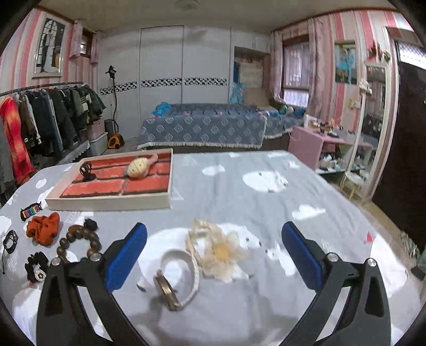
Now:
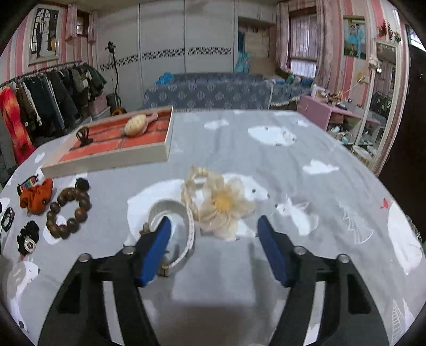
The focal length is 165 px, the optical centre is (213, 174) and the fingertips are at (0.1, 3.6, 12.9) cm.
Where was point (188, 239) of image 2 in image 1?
[194, 282]
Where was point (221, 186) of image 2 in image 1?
[220, 240]
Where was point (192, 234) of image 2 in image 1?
[197, 278]
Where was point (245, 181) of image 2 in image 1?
[240, 231]
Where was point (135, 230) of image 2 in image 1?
[146, 273]
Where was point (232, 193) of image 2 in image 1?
[229, 245]
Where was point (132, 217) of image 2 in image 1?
[142, 261]
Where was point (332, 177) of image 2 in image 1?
[319, 220]
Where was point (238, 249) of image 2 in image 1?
[235, 289]
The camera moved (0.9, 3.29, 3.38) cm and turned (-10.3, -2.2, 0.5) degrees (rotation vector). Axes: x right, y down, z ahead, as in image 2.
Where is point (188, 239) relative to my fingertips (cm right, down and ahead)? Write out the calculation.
Match in image 1: (194, 282)
Lens distortion: too large to triangulate
Estimated depth ≈ 14.0 cm
Right of the camera ≈ -2.2 cm
Down from the camera ≈ 5.9 cm
From the fingertips = (right, down, depth) - fingertips = (-2.2, 5.9, 14.0) - (0.1, 3.6, 12.9) = (-2.3, 2.3, 1.1) cm
Would closing now pinch that exact spot? no
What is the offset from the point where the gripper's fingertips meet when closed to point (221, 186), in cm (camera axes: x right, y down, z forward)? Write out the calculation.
Match in image 1: (220, 240)
Lens distortion: too large to triangulate
Estimated depth ≈ 17.7 cm
Right of the camera = (x - centre x) * depth / focal length = (221 - 213) * 17.7 / 165 = 0.9 cm
Down from the camera = (y - centre y) * depth / focal length = (186 - 174) * 17.7 / 165 = 1.3 cm
From the fingertips = (right, down, depth) - fingertips = (0.9, 1.3, 17.7) - (0.1, 3.6, 12.9) = (0.8, -2.3, 4.8) cm
Would closing now pinch that exact spot? no
